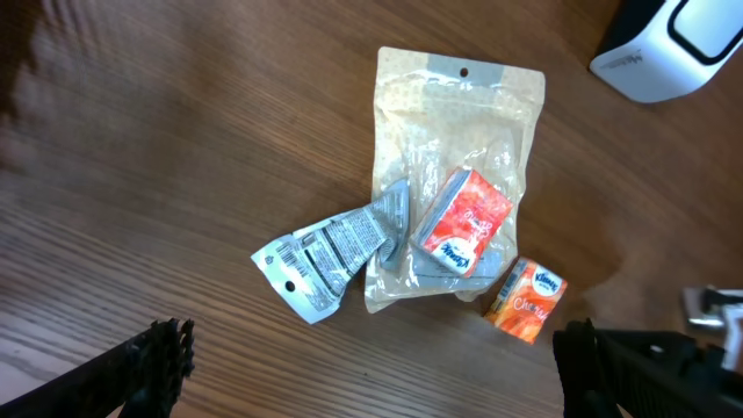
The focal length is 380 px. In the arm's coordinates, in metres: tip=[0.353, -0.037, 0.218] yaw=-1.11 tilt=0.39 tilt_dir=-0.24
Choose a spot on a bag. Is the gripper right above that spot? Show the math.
Bag: at (459, 129)
Where the gripper would land: (299, 207)
Offset right in the image: about 0.130 m
Offset up in the image: about 0.066 m
Image right, in the arm's axes = (cos(yaw), sin(yaw)) = (cos(-1.11), sin(-1.11)) = (0.445, -0.896)
Image up, in the arm's axes = (-sin(yaw), cos(yaw)) = (0.896, 0.445)
Move = offset right * image right + offset up * image up = 0.130 * (0.445, -0.896) + 0.066 * (0.896, 0.445) = (0.117, -0.087) m
New position = tip + move = (0.353, -0.037) + (0.117, -0.087) = (0.470, -0.124) m
Length of the move = sqrt(0.117^2 + (-0.087)^2) = 0.146 m
Lined up (within 0.02 m)? 0.146 >= 0.02, so no
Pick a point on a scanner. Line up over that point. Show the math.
Scanner: at (673, 41)
Where the gripper would land: (299, 207)
Offset right in the image: about 0.298 m
Offset up in the image: about 0.140 m
Image right, in the arm's axes = (cos(yaw), sin(yaw)) = (cos(-1.11), sin(-1.11)) = (0.445, -0.896)
Image up, in the arm's axes = (-sin(yaw), cos(yaw)) = (0.896, 0.445)
Move = offset right * image right + offset up * image up = 0.298 * (0.445, -0.896) + 0.140 * (0.896, 0.445) = (0.258, -0.205) m
New position = tip + move = (0.353, -0.037) + (0.258, -0.205) = (0.611, -0.242) m
Length of the move = sqrt(0.258^2 + (-0.205)^2) = 0.330 m
Lined up before the move (within 0.02 m)? 0.330 >= 0.02, so no
